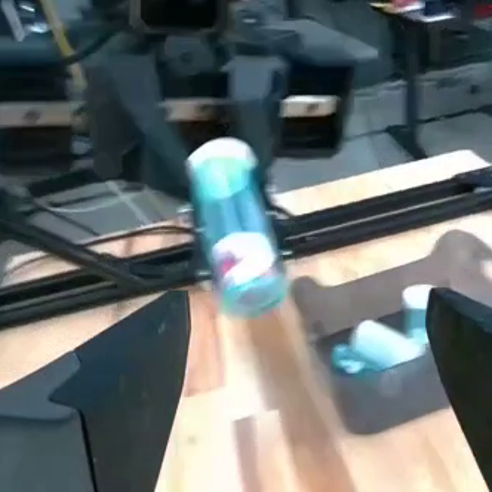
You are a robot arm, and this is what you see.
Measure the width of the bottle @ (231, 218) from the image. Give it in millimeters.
25 millimeters
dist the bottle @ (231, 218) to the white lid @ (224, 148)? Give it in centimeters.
3.1 centimeters
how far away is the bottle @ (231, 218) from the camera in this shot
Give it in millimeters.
162 millimeters
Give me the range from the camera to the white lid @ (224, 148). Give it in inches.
7.0 inches
